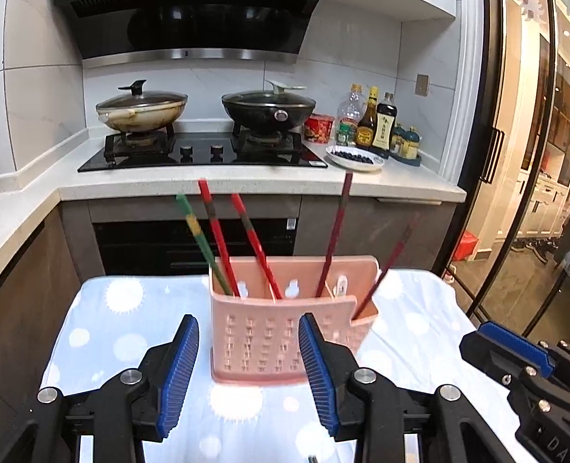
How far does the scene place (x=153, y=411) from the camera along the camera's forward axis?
0.203 ft

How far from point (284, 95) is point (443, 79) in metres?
0.67

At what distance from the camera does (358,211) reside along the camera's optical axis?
0.88 m

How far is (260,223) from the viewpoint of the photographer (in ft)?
2.71

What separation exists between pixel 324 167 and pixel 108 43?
94.5 cm

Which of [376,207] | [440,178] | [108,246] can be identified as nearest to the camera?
[108,246]

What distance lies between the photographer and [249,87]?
3.753ft

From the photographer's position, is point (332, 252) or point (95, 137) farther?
point (95, 137)

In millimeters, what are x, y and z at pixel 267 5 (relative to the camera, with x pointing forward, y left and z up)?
(830, 32, 821)

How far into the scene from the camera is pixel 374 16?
107.1 centimetres

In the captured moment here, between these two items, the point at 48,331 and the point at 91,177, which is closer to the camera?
the point at 48,331

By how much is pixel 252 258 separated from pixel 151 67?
111.2cm

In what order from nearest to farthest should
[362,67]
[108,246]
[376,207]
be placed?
[108,246]
[376,207]
[362,67]

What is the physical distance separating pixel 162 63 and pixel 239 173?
696mm

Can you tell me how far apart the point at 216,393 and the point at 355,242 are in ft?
2.39

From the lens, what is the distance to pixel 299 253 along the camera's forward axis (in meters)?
0.92

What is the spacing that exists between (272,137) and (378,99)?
25.77 inches

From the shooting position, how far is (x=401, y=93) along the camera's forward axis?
1.24 meters

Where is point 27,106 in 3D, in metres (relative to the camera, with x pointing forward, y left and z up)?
(0.551, 0.735, 0.387)

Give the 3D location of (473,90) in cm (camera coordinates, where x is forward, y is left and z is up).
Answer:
(81.5, -70.1, 51.0)

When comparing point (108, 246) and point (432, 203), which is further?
point (432, 203)

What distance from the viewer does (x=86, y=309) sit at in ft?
1.17

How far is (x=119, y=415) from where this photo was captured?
55 mm
